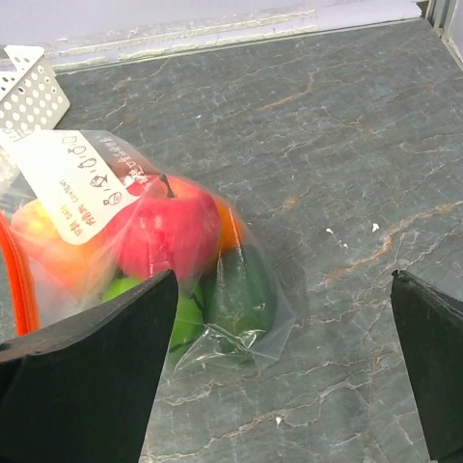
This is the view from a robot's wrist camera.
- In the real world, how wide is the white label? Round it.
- 5 centimetres
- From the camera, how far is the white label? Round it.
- 25 centimetres
